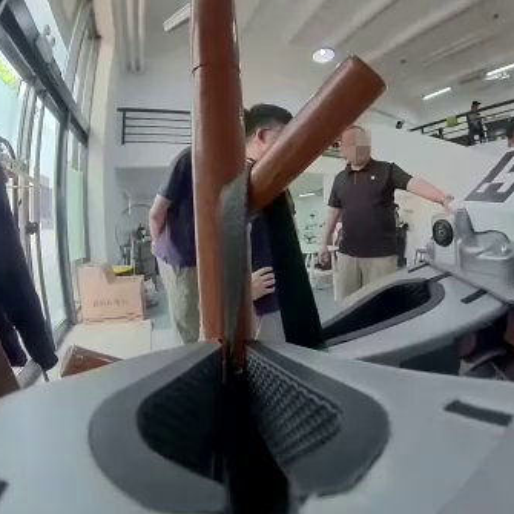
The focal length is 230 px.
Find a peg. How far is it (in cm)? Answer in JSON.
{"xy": [324, 123], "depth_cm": 7.4}
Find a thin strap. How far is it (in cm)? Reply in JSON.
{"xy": [290, 287], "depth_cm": 11.4}
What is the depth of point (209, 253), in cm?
11.9
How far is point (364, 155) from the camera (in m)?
1.35
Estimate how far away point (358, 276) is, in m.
1.46
